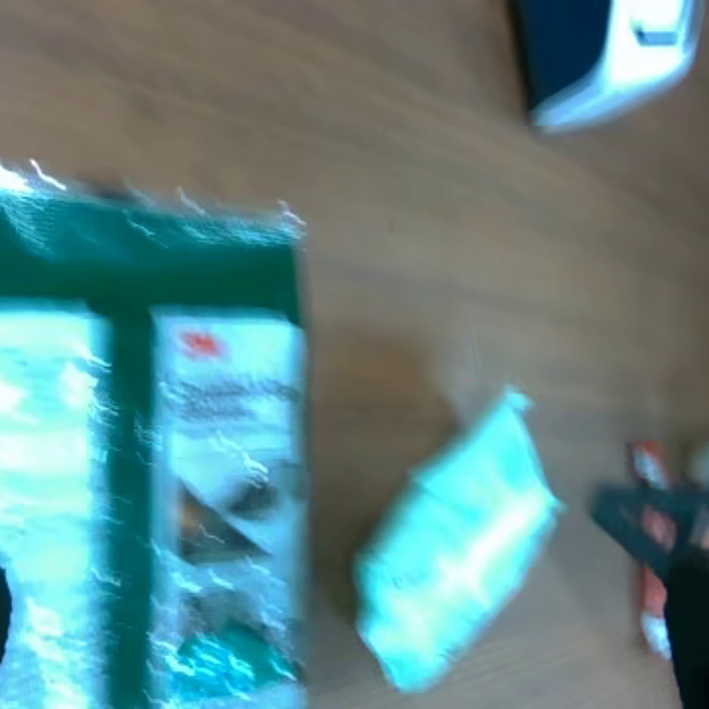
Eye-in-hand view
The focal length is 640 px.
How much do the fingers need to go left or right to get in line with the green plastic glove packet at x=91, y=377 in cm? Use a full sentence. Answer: With respect to the gripper tips, the lateral displacement of the green plastic glove packet at x=91, y=377 is 7.6 cm left.
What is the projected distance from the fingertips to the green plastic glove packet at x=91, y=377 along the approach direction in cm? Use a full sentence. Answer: The approach-axis offset between the TCP and the green plastic glove packet at x=91, y=377 is 10.2 cm.
